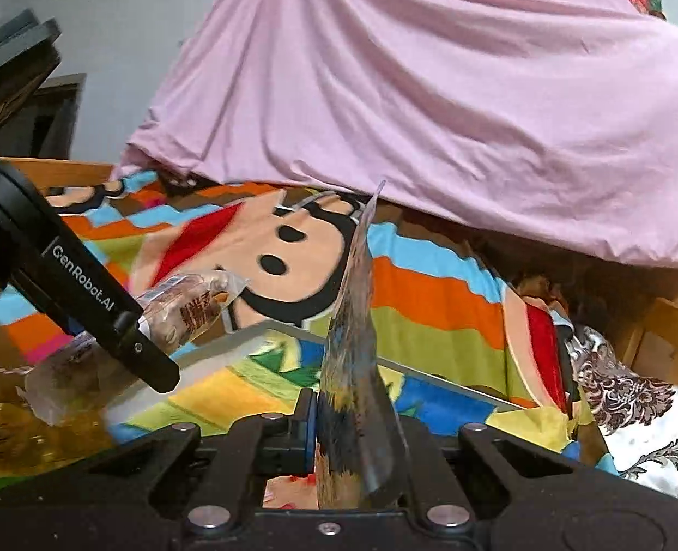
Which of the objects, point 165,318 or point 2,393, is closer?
point 165,318

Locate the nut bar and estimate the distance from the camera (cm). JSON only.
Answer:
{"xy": [186, 307], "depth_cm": 22.6}

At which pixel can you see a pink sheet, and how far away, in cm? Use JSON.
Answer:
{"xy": [434, 89], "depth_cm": 68.2}

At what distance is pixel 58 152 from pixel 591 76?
1.78m

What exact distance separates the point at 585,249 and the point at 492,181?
18.7cm

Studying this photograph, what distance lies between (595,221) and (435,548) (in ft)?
2.12

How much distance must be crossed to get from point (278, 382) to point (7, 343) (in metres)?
0.29

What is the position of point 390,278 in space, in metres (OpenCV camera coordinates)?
(0.071, 0.003, 0.559)

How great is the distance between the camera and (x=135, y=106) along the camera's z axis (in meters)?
1.20

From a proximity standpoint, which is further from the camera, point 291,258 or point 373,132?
point 373,132

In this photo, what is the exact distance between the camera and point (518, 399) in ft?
1.29

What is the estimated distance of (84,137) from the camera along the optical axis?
127.6 cm

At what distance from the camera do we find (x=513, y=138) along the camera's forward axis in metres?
0.60

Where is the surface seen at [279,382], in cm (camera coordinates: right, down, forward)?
(-6.2, 11.2, 41.6)

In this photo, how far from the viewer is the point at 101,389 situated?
17.8 cm

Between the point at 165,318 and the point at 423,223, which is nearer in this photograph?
the point at 165,318

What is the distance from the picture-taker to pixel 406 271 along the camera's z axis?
57.2 centimetres

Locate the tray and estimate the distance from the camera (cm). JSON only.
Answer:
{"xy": [436, 399], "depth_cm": 38.5}

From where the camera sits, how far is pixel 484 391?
1.335ft

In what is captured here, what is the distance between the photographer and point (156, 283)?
1.642ft
